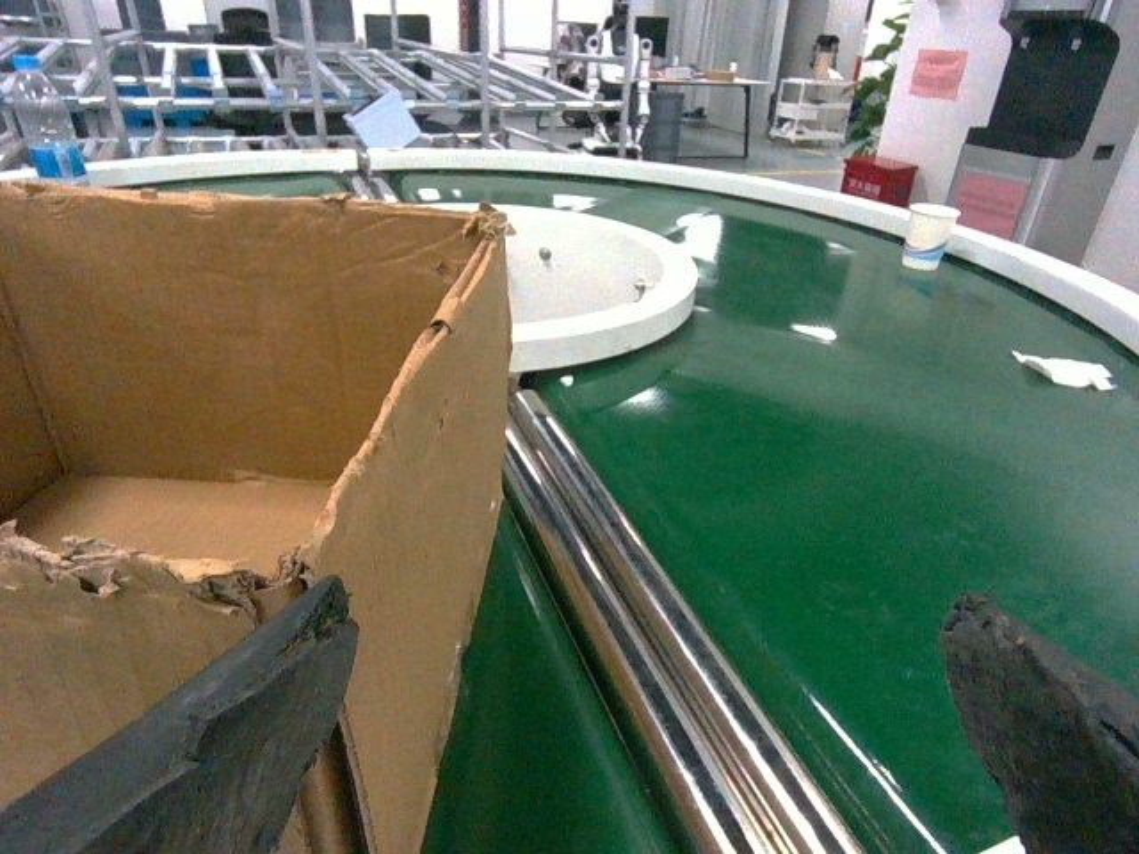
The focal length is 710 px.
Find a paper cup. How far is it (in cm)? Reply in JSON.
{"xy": [928, 232], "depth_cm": 105.8}
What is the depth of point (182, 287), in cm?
42.3
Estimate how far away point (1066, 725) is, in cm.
7.6
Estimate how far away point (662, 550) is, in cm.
48.0
